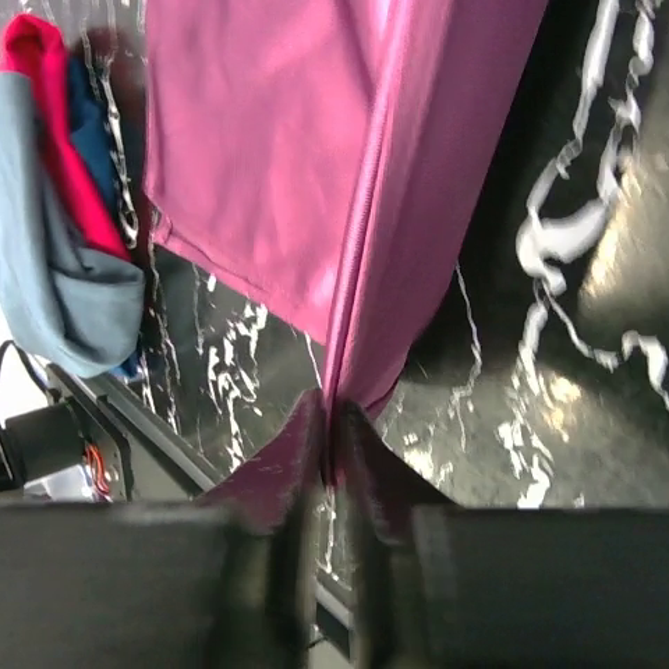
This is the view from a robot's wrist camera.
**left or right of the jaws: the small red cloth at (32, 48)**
Left.

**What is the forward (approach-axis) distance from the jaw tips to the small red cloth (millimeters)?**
About 270 mm.

